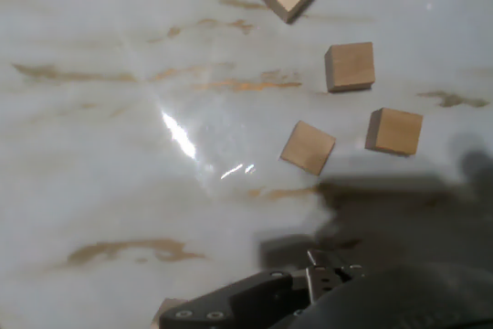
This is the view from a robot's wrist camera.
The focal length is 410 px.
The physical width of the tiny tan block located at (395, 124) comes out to 4 cm.
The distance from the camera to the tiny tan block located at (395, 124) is 30 cm.
